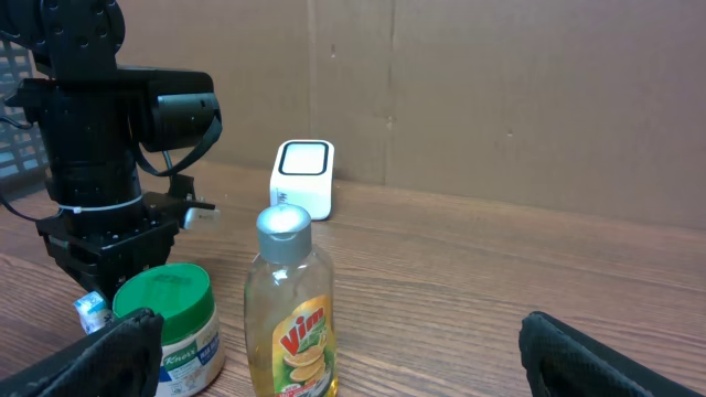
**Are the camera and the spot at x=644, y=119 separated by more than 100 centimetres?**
No

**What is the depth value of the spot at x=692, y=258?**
About 45.2 centimetres

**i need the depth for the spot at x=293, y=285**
About 21.6 centimetres

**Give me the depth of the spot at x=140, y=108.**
About 27.6 centimetres

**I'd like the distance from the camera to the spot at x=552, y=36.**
About 48.4 centimetres

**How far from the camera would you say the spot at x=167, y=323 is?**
About 23.9 centimetres

